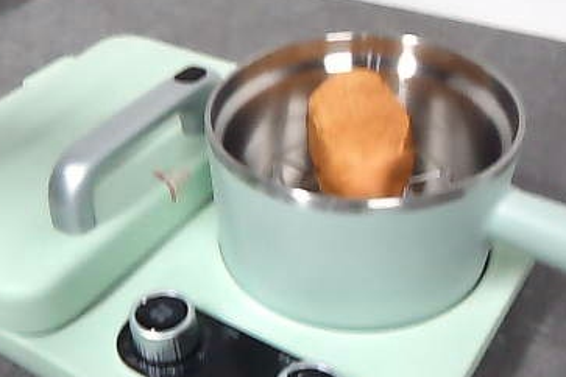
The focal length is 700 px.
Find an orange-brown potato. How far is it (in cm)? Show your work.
Pixel: (359, 133)
Opposite edges: (307, 142), (411, 127)
Size in the image = sqrt((411 - 307)^2 + (142 - 127)^2) = 105 px
True size: about 5.3 cm
Depth = focal length * true size / size in the image = 700 * 5.3 / 105 = 35.3 cm
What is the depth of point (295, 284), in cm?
34.9
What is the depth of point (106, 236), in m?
0.377
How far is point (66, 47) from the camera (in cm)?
73.3
